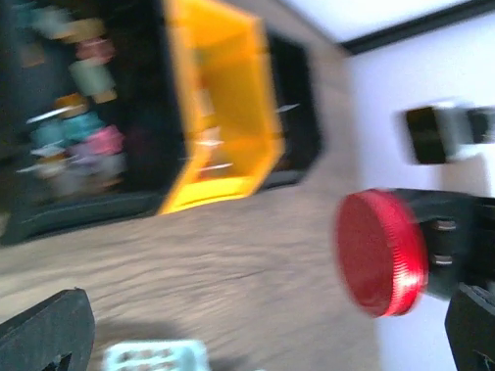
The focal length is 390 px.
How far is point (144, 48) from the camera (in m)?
0.305
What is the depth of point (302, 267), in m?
0.549
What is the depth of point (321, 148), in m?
0.495
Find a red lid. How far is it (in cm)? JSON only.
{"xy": [379, 245], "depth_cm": 17.2}
